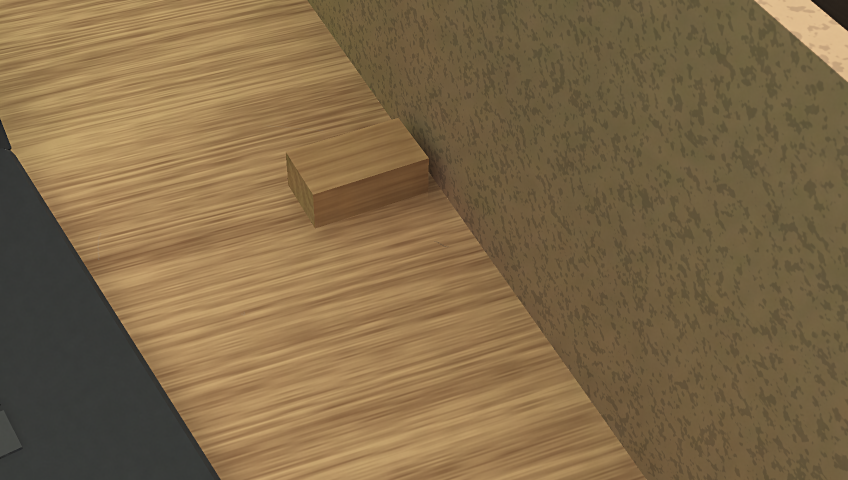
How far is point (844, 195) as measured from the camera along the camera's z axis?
0.255 meters

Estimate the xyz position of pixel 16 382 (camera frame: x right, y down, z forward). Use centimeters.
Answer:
(-12.6, 4.4, 38.9)

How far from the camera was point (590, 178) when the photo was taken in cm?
35.6

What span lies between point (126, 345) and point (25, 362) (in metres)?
0.031

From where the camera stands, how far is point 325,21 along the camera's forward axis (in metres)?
0.544

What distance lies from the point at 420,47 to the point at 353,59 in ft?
0.264

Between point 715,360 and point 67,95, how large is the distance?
301mm

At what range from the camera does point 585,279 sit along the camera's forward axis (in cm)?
37.9

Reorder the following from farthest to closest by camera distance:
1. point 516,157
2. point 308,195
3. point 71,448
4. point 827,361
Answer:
1. point 308,195
2. point 516,157
3. point 71,448
4. point 827,361

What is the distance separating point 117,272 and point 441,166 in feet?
0.401

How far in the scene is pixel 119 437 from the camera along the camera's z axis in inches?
14.75

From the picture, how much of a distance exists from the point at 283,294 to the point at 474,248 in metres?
0.070

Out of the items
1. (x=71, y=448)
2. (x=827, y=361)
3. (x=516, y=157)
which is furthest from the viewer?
(x=516, y=157)

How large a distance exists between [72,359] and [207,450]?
5.2 centimetres

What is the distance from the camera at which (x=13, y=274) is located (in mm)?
421

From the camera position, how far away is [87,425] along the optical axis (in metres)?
0.378

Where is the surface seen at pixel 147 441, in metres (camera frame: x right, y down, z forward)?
(-0.082, 0.060, 0.374)

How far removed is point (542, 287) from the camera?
41.1cm

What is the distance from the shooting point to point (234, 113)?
0.503m

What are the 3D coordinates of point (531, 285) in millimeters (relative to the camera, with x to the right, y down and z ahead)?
(36, 15, 419)

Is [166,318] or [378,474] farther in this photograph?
[166,318]

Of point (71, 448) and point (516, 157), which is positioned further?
point (516, 157)
